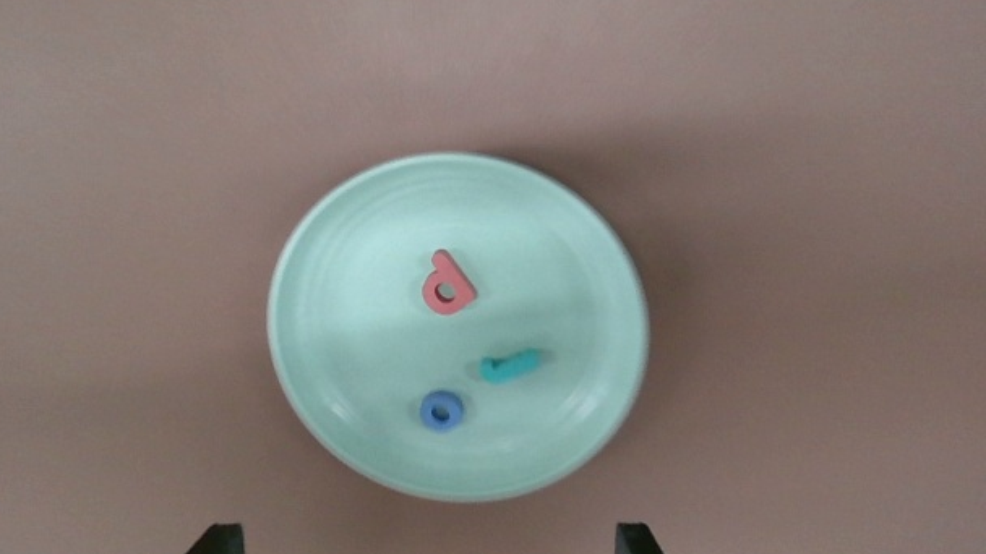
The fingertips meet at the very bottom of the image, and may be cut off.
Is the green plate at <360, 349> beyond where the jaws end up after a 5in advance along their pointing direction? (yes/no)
yes
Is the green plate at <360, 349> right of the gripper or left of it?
left
